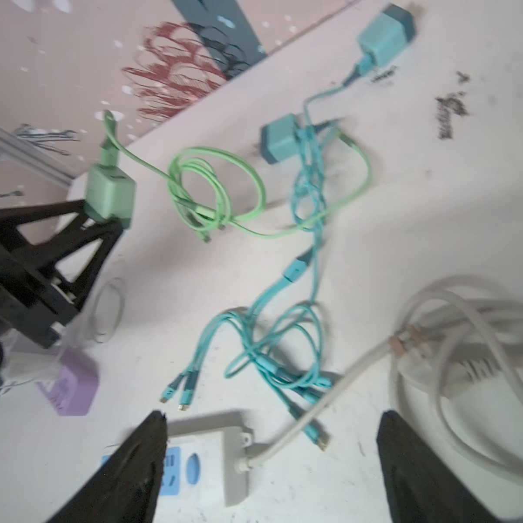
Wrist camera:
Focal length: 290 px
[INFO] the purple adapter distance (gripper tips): 41.8 centimetres
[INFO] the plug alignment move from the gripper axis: 13.7 centimetres left, 2.0 centimetres up
